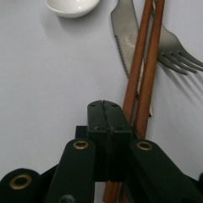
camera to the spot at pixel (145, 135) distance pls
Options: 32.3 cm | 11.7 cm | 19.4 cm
11.7 cm
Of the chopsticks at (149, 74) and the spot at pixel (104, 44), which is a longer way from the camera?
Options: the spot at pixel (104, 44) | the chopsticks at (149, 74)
the spot at pixel (104, 44)
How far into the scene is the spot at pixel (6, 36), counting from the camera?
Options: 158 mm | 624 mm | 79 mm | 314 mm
158 mm
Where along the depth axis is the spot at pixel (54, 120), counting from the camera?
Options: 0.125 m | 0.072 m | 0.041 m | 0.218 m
0.125 m
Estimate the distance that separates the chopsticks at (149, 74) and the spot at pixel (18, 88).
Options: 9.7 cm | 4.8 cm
9.7 cm
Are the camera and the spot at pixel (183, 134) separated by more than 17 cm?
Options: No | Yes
No
